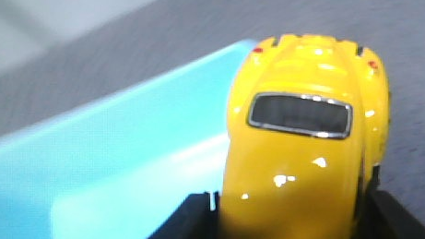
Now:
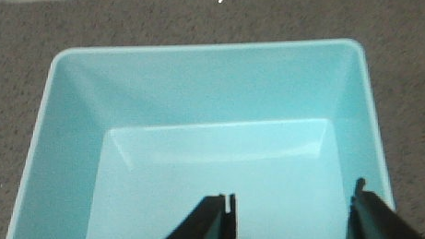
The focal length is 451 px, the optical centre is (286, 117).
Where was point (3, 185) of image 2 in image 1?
out of view
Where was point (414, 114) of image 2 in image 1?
hidden
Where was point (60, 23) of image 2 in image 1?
out of view
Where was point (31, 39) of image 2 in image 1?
out of view
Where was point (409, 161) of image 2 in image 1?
hidden
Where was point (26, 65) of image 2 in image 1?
out of view
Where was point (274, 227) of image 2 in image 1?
out of view
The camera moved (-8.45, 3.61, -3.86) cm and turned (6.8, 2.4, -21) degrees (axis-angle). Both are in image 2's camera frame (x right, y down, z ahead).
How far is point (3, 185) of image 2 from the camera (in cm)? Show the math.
Match in image 1: out of view, so can't triangulate
Depth ≈ 39.7 cm
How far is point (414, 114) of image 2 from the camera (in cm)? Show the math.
Match in image 1: hidden, so can't triangulate
Depth ≈ 45.6 cm
